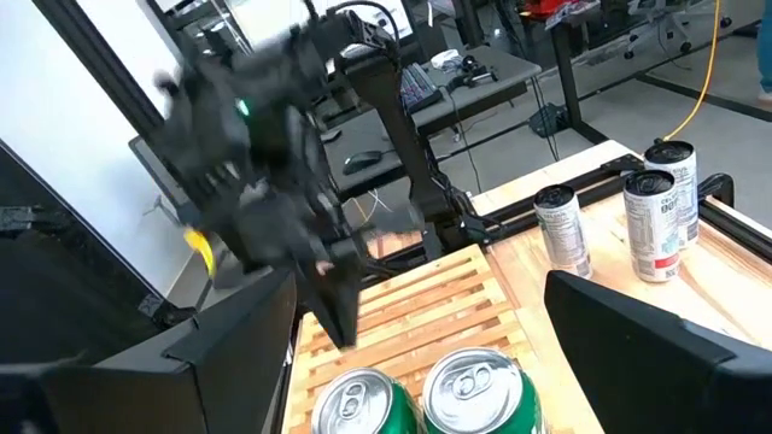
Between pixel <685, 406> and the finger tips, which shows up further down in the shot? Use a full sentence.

In the shot, pixel <685, 406> appears further down.

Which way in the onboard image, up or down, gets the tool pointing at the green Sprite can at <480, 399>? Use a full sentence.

To face the green Sprite can at <480, 399> head-on, the arm should shift in its camera frame down.

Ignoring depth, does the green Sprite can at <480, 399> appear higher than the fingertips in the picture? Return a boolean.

False.

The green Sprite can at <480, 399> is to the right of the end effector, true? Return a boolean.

True

